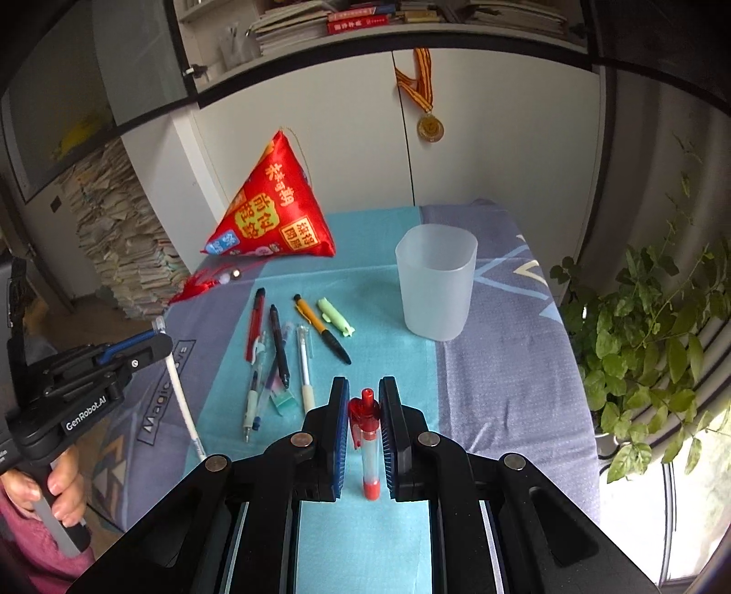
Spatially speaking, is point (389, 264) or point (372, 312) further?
point (389, 264)

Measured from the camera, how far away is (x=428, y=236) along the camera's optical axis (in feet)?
0.847

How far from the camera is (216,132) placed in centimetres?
54.7

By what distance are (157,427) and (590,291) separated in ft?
2.650

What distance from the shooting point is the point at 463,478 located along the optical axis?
0.188 ft

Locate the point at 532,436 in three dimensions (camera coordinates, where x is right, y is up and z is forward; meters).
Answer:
(0.143, -0.105, 0.190)

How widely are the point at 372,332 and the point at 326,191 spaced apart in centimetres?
50.9

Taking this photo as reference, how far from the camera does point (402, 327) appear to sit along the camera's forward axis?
0.299 metres

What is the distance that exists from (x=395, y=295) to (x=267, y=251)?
0.211m

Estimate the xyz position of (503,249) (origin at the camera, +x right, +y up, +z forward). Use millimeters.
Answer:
(196, 87, 353)

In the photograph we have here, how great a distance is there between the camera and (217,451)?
228mm

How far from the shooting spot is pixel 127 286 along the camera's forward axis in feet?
3.641

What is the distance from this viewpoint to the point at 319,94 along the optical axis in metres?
0.483

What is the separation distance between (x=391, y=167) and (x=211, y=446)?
64.7cm

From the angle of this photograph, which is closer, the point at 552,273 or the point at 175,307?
the point at 175,307

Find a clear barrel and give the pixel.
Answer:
[368,450]

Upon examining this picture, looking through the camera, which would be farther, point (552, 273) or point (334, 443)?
point (552, 273)

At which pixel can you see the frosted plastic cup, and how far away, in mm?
[436, 283], 221 mm

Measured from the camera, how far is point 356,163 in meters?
0.608
